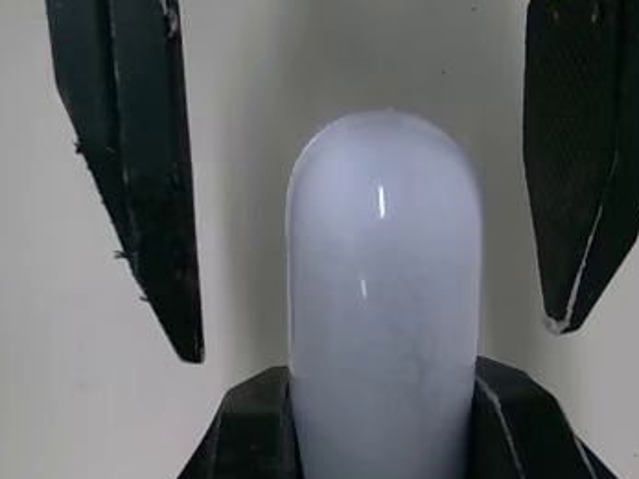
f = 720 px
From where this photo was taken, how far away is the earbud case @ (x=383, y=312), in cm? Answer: Approximately 7.4 cm.
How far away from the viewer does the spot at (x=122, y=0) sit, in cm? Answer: 8.3 cm.
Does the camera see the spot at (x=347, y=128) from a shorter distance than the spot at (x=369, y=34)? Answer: yes
